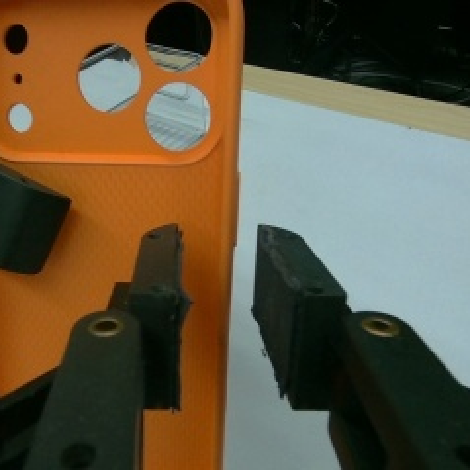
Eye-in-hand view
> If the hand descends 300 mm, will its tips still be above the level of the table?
no
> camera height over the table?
It's 206 mm up.
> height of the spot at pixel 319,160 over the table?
It's 0 mm up.
